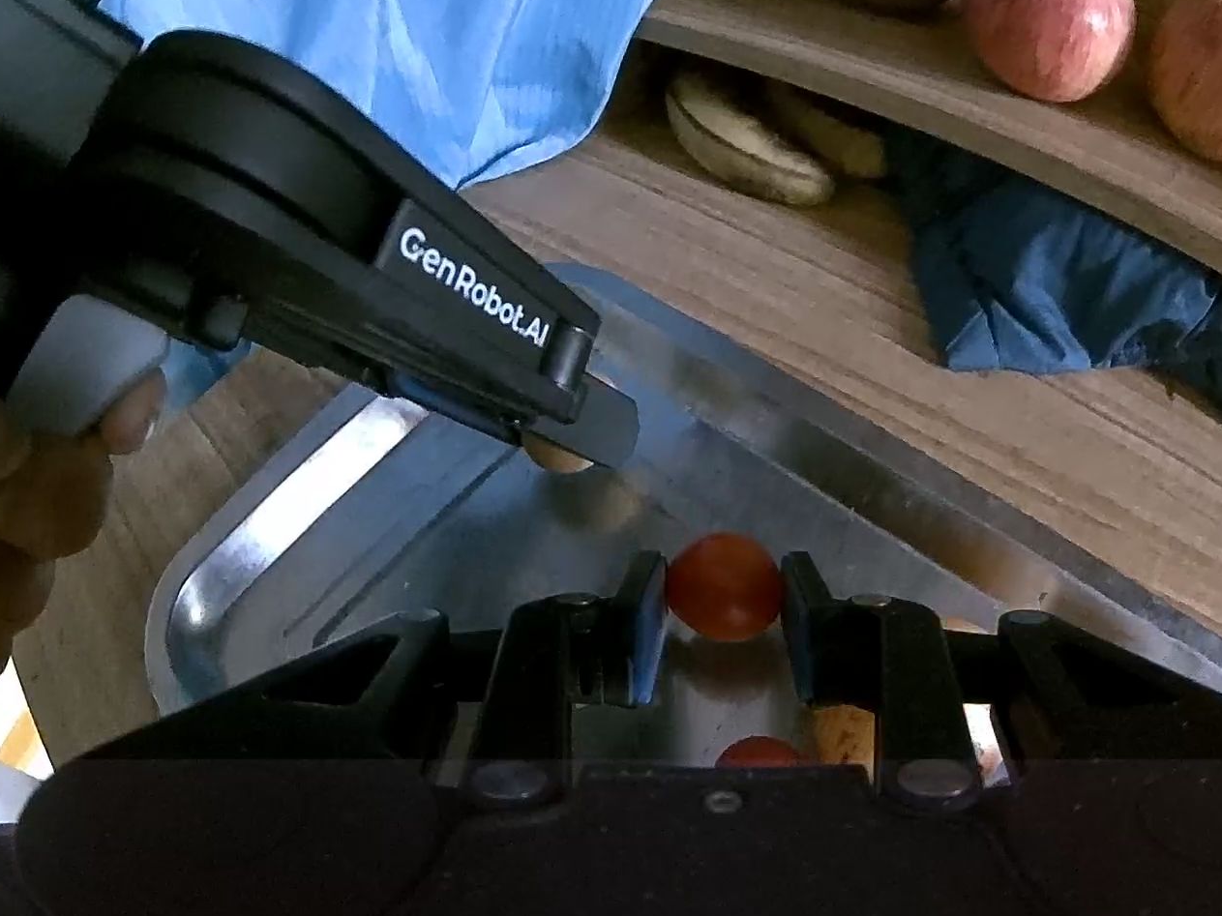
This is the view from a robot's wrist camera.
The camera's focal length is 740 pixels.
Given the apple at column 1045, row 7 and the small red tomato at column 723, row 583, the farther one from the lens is the apple.
